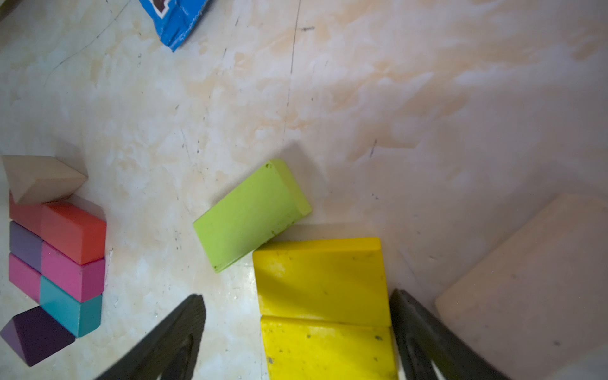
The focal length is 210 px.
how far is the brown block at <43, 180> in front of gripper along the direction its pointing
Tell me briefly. Approx. 3.0 inches.
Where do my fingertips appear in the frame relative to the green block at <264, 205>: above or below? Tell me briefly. The fingertips appear below the green block at <264, 205> in the frame.
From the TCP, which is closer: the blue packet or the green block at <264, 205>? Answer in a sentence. The green block is the closer one.
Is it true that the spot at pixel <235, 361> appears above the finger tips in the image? No.
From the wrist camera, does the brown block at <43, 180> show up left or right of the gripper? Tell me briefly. From what I can see, left.
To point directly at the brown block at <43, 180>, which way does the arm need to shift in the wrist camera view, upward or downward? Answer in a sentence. That's a move up.
